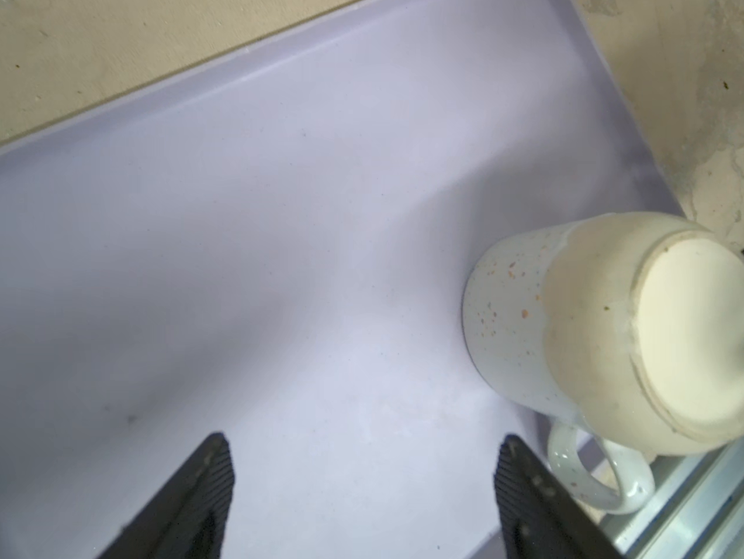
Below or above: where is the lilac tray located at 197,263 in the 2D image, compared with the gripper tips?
above

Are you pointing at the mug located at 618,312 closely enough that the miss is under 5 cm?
nope

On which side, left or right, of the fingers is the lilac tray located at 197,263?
left

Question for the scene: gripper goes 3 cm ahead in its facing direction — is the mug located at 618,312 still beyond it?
yep

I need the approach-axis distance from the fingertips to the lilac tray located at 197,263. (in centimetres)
~9.9 cm

